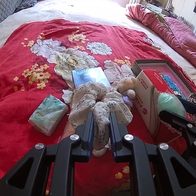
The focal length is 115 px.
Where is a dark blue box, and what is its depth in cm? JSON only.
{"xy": [90, 76], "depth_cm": 25.3}
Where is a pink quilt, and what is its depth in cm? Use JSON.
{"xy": [177, 36], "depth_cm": 76.7}
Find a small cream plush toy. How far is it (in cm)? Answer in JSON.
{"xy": [126, 85], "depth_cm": 27.1}
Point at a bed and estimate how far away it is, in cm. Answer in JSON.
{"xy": [95, 9], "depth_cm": 101.5}
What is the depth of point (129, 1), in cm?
240.9
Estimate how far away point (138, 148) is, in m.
0.066
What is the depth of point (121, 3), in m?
2.486
